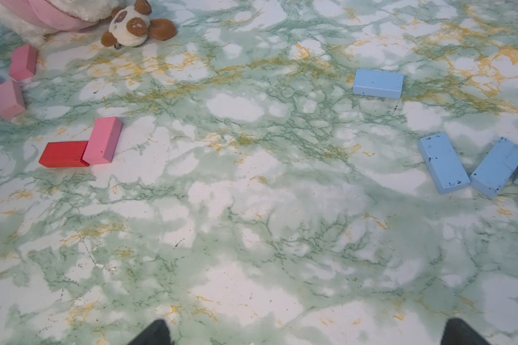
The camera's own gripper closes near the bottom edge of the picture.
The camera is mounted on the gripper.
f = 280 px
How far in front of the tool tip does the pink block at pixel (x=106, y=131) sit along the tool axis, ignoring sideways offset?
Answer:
around 29.3 cm
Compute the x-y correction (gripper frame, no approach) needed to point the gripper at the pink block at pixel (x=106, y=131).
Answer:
left by 25.7 cm and down by 3.3 cm
